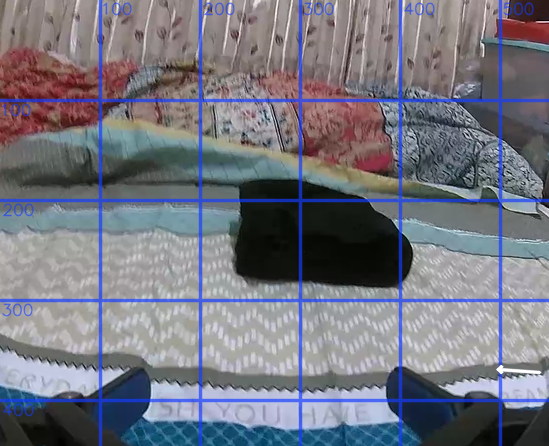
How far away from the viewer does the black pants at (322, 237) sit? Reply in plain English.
The camera sees the black pants at (322, 237) at a depth of 441 millimetres.
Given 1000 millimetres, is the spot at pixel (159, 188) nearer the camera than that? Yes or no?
yes
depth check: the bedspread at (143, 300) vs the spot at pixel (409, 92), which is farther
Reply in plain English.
Of the bedspread at (143, 300) and the spot at pixel (409, 92), the one sitting further away is the spot at pixel (409, 92).
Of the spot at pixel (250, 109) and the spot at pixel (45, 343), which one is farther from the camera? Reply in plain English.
Between the spot at pixel (45, 343) and the spot at pixel (250, 109), the more distant from the lens is the spot at pixel (250, 109).
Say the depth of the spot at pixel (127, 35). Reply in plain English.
The camera's distance to the spot at pixel (127, 35) comes out to 1188 millimetres.
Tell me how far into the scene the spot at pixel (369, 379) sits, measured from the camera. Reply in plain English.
The spot at pixel (369, 379) lies at roughly 318 millimetres from the camera.
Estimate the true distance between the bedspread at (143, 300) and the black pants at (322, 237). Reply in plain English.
Measured in 3D, the distance from the bedspread at (143, 300) to the black pants at (322, 237) is 216 millimetres.
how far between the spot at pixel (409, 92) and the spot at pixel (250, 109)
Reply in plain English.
The distance of the spot at pixel (409, 92) from the spot at pixel (250, 109) is about 589 millimetres.
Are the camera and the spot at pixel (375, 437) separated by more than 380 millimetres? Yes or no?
no
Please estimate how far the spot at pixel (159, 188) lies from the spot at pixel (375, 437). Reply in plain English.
The actual distance between the spot at pixel (159, 188) and the spot at pixel (375, 437) is close to 578 millimetres.
